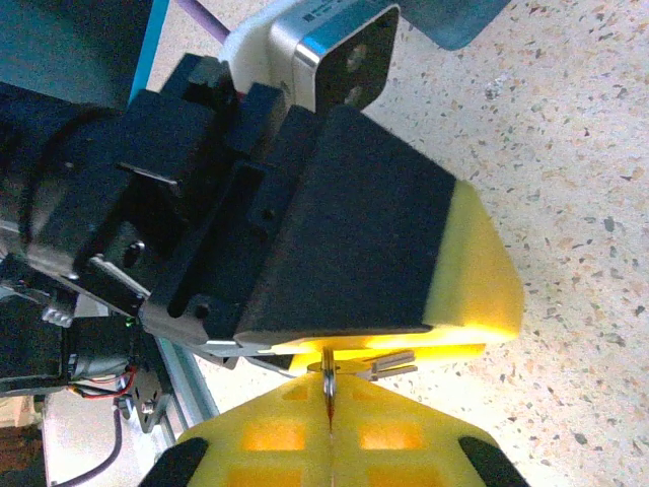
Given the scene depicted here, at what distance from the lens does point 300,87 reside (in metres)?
0.129

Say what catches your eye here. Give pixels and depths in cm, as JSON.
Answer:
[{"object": "key", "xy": [327, 384], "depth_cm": 8.2}]

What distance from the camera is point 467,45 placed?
0.178 m

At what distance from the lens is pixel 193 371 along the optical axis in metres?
0.353

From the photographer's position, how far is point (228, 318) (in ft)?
0.261

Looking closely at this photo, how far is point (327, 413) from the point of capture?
7.1 cm

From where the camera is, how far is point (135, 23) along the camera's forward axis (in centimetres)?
55.1

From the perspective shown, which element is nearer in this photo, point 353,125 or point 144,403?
point 353,125

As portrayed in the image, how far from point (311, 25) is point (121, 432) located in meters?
0.482

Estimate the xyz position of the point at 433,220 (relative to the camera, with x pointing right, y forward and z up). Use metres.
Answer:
(0.023, 0.084, 0.006)

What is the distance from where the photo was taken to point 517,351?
0.153m

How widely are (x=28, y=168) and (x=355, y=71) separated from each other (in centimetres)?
10.3

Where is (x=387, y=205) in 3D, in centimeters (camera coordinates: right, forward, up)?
(1.3, 8.5, 0.9)

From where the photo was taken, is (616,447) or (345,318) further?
(616,447)

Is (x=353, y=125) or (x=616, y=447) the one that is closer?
(x=353, y=125)

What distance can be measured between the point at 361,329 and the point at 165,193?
1.91 inches

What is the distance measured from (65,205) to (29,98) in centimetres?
6.6

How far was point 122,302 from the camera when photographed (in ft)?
0.297
